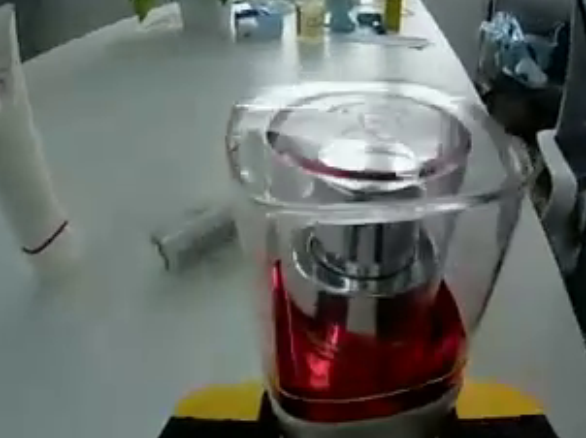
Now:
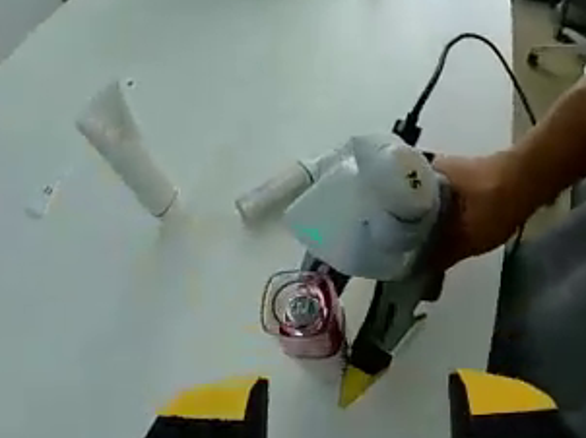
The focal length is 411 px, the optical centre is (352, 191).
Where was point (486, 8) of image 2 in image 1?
[431, 68]
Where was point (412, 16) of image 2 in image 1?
[358, 75]
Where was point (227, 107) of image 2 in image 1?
[146, 153]
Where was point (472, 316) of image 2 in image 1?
[551, 358]
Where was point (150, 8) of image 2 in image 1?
[69, 82]
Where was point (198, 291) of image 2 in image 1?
[86, 372]
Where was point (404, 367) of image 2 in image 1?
out of view
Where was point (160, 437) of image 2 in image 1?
on the gripper
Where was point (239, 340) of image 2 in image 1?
out of view
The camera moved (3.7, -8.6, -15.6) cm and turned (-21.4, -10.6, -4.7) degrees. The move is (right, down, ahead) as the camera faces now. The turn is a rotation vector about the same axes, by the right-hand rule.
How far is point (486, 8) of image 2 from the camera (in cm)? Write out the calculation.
Same point in image 1: (431, 68)
Lens distortion: too large to triangulate
Depth ≈ 67.4 cm
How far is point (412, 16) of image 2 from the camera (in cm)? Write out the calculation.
Same point in image 1: (358, 75)
Lens distortion: too large to triangulate
Depth ≈ 65.8 cm
